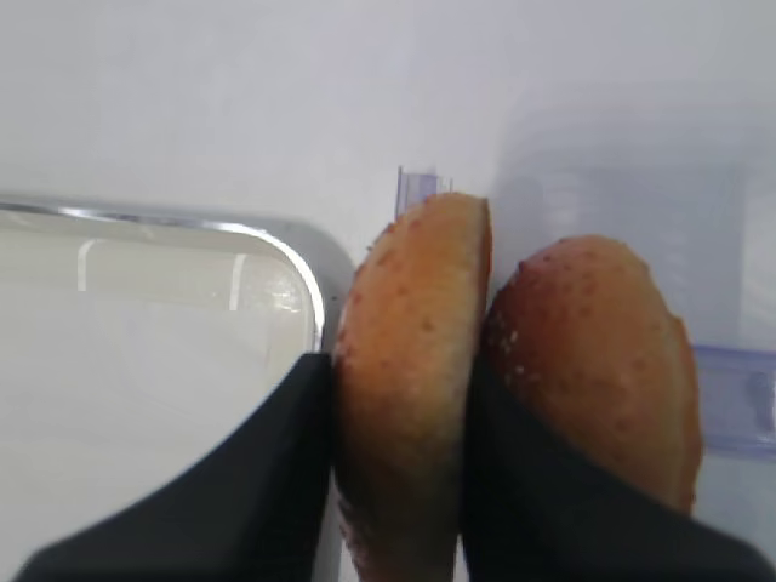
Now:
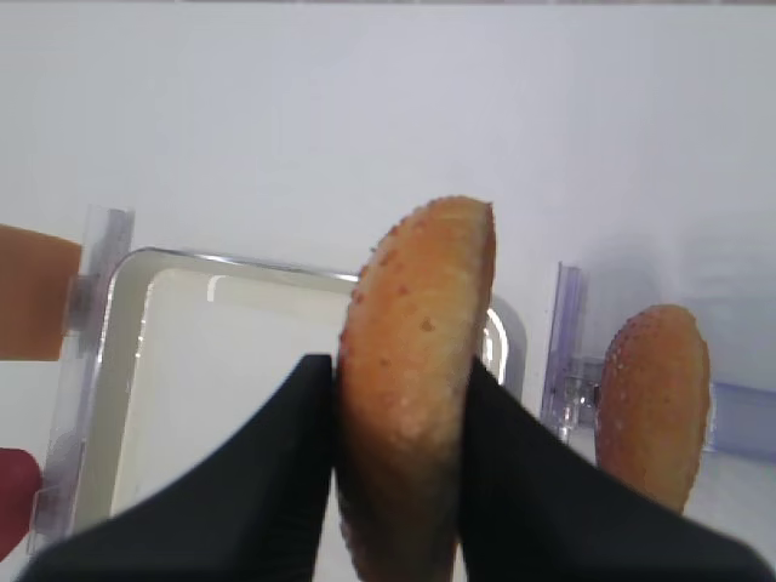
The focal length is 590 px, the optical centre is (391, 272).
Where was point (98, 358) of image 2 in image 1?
out of view
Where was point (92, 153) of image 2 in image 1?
out of view
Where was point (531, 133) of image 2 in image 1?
out of view
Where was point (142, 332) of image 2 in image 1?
out of view
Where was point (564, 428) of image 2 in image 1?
hidden
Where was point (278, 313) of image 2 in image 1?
out of view
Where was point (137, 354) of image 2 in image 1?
out of view
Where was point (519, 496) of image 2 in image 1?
on the gripper
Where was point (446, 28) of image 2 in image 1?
out of view
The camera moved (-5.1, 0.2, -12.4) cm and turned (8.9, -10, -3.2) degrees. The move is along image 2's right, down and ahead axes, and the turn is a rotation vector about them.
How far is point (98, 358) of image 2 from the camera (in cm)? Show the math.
Same point in image 1: out of view, so can't triangulate
Depth ≈ 38.2 cm
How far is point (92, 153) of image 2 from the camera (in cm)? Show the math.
Same point in image 1: out of view, so can't triangulate
Depth ≈ 42.9 cm
